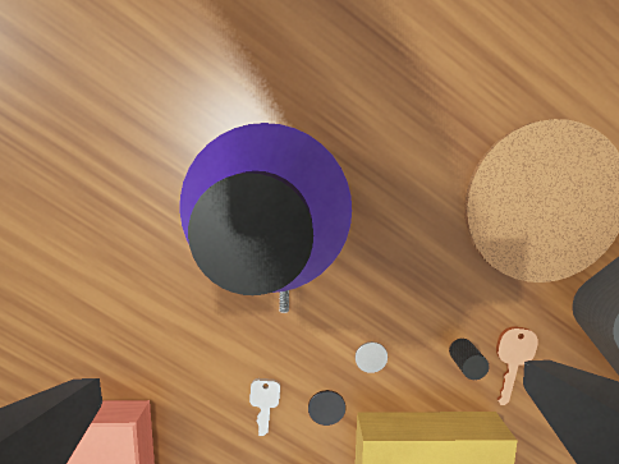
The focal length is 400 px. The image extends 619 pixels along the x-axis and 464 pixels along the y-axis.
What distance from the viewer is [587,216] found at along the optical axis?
232 mm

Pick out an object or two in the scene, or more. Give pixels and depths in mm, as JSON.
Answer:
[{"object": "block", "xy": [432, 462], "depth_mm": 236}, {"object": "coin", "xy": [371, 357], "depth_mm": 249}, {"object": "bottle", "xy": [264, 211], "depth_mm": 95}, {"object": "coaster", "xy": [546, 200], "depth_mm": 230}, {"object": "cap", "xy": [468, 359], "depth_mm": 229}, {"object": "key", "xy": [265, 400], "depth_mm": 253}]

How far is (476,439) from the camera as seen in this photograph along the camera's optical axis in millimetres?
235

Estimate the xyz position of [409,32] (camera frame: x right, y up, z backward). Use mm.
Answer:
(54, 108, -215)

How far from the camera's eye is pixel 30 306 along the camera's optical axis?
24.1 cm

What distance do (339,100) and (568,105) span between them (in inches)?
5.10

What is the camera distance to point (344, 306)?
245 millimetres

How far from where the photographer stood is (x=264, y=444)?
0.860ft

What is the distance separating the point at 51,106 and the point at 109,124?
31mm

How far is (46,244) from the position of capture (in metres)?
0.234

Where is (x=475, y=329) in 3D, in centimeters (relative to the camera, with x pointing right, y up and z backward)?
(10.4, -6.1, -24.9)

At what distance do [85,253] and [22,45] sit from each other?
11.5 centimetres

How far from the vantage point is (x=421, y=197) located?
0.232 m

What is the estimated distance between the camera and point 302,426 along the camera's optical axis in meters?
0.260
